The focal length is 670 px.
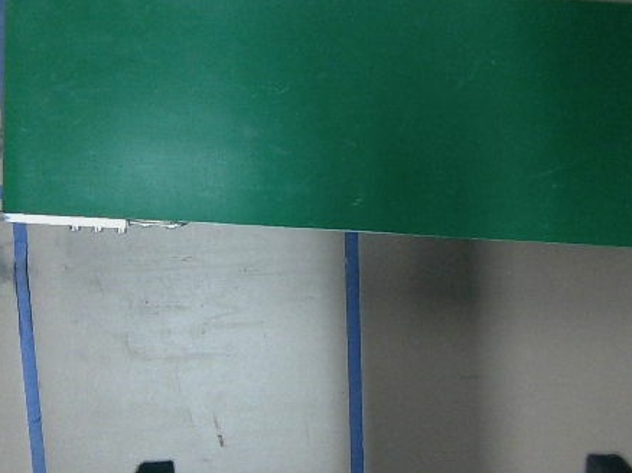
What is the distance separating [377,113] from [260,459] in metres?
0.278

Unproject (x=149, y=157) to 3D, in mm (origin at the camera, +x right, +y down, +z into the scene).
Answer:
(-103, -48, 412)

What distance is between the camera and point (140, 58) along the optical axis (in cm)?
40.5

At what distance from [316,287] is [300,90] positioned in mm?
155

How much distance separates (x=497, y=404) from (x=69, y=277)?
1.092ft

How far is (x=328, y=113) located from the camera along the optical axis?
409mm

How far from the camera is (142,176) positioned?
0.413 m

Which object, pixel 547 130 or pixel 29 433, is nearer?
pixel 547 130

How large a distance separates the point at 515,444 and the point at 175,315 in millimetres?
277

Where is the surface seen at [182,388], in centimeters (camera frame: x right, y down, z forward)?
(-10.0, 11.4, 50.3)

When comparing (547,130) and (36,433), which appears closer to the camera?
(547,130)

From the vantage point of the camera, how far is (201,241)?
1.607 feet

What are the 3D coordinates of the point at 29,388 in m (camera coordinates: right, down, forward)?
(-0.214, 0.114, 0.503)

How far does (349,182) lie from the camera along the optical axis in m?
0.414

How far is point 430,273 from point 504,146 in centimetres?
12.0

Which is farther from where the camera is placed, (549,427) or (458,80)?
(549,427)

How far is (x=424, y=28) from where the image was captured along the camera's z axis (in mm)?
403

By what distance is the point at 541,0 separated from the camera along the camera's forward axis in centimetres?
40.2

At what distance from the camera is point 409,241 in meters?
0.490

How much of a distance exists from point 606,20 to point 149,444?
433mm

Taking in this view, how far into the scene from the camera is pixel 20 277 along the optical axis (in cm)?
49.2
